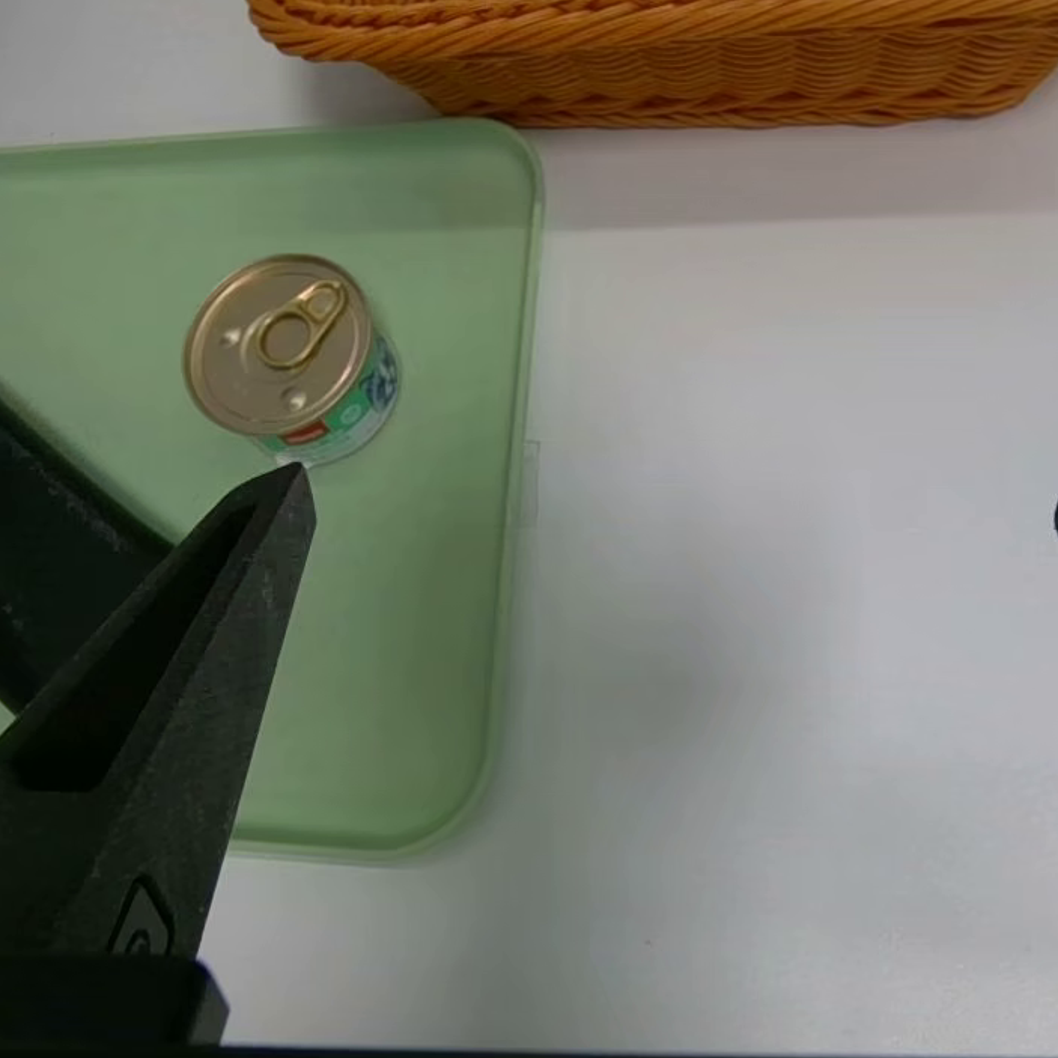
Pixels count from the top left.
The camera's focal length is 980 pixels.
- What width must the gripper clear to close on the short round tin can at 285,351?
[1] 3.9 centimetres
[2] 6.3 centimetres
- [2] 6.3 centimetres
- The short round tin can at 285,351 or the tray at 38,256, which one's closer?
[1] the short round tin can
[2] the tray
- [1] the short round tin can
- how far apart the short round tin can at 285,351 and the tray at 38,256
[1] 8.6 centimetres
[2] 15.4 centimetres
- [2] 15.4 centimetres
